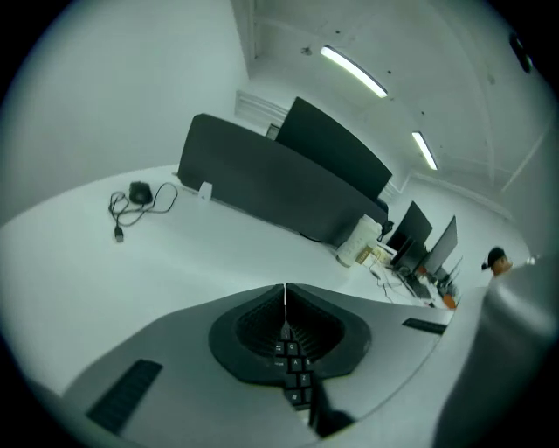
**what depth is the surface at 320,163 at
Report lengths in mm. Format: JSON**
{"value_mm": 521}

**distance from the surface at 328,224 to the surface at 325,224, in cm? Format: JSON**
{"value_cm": 1.5}

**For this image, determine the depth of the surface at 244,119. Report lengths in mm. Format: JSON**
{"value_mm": 2629}

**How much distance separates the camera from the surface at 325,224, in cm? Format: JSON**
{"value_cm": 49.4}

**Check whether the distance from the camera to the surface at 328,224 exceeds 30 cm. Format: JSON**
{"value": true}

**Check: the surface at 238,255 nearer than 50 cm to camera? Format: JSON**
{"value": true}

